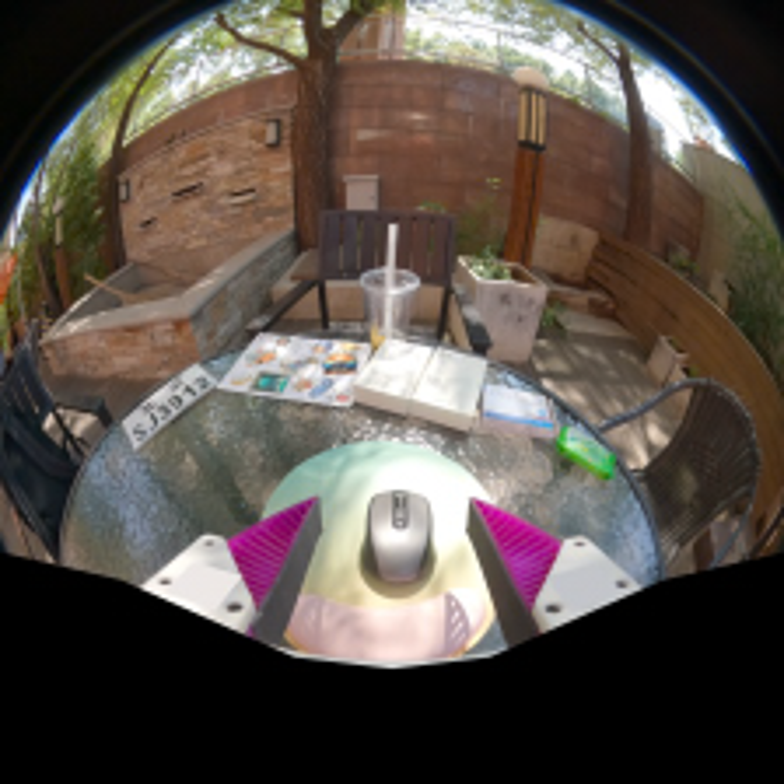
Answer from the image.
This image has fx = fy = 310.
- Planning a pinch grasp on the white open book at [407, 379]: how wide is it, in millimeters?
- 146 millimetres
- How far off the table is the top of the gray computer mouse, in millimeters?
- 44 millimetres
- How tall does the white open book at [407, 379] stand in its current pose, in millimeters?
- 27 millimetres
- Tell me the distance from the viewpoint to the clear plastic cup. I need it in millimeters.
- 439 millimetres
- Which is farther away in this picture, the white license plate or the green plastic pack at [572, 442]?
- the white license plate
